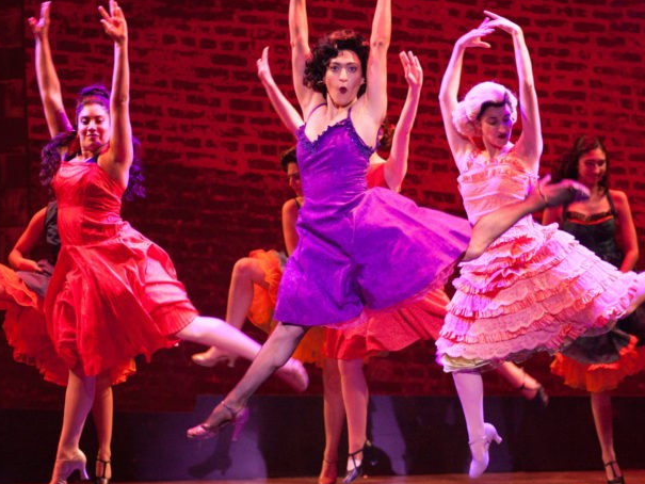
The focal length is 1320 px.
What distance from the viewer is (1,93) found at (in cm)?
750

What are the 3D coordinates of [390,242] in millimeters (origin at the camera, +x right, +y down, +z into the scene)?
(225, 2, 4345)

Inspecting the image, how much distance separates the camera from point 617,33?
868 cm

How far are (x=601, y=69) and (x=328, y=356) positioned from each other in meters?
3.51

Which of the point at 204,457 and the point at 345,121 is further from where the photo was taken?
the point at 204,457

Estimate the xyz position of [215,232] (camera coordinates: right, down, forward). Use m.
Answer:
(-0.63, -0.05, 7.85)

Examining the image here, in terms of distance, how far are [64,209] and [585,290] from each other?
224 centimetres

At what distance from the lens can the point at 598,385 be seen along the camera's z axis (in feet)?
20.4

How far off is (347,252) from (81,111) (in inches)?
76.2

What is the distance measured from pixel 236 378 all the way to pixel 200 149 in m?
1.38

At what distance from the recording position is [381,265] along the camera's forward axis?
14.2 feet

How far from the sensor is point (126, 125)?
5550 mm

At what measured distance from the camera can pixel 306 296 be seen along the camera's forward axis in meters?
4.34

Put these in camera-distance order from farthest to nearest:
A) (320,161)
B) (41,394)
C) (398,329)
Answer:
(41,394) → (398,329) → (320,161)

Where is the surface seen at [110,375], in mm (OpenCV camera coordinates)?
(-973, 614, 6085)

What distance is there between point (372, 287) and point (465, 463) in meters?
3.73

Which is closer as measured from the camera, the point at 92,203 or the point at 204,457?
the point at 92,203

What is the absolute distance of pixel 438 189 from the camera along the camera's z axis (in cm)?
828

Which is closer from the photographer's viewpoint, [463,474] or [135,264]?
[135,264]

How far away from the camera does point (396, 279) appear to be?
14.1 feet

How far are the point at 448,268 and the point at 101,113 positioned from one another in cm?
215

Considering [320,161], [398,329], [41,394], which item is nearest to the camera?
[320,161]

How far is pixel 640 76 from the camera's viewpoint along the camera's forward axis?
8.71 meters
